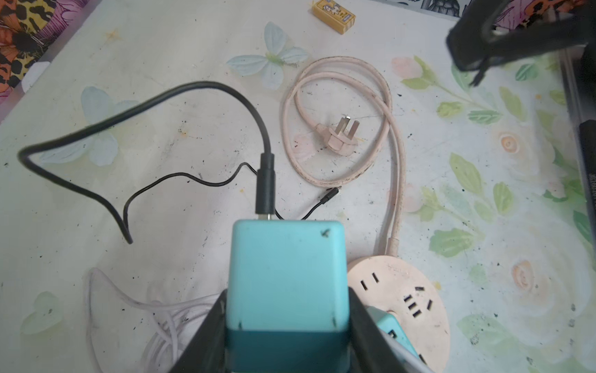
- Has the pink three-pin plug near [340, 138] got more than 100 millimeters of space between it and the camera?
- Yes.
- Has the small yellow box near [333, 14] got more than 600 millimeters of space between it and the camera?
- No.
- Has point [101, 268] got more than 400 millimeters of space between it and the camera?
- No.
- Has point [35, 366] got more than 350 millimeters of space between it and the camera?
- No.
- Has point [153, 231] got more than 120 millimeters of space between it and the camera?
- Yes.
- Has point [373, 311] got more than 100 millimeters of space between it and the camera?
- Yes.
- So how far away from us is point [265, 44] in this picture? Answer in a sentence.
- The camera is separated from point [265, 44] by 330 millimeters.
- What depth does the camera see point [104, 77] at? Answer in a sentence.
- Point [104, 77] appears at a camera distance of 293 millimeters.
